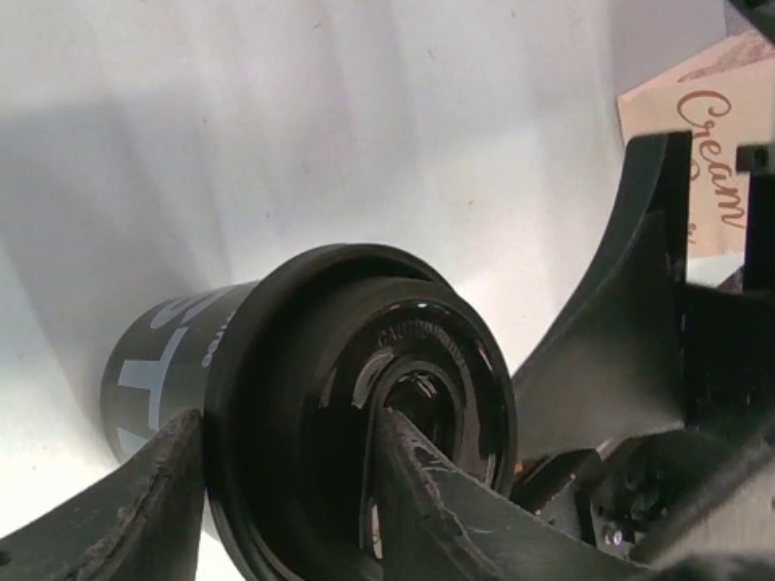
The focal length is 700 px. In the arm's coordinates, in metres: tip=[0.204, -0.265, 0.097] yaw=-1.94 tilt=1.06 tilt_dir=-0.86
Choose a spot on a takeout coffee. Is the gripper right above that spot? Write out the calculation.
Takeout coffee: at (321, 360)
Where the gripper would land: (289, 427)
Error right in the image ≈ -0.004 m
Error up in the image ≈ 0.015 m
Image right, in the arm's axes = (cos(yaw), sin(yaw)) = (cos(-1.94), sin(-1.94)) = (-0.361, -0.933)
Image up, in the arm's axes = (-sin(yaw), cos(yaw)) = (0.933, -0.361)
Move = error right * image right + error up * image up = -0.004 * (-0.361, -0.933) + 0.015 * (0.933, -0.361) = (0.015, -0.002) m
New position = tip + move = (0.204, -0.265) + (0.015, -0.002) = (0.219, -0.267) m
Distance to move = sqrt(0.015^2 + (-0.002)^2) = 0.015 m
Lined up (within 0.02 m)? 0.015 < 0.02, so yes
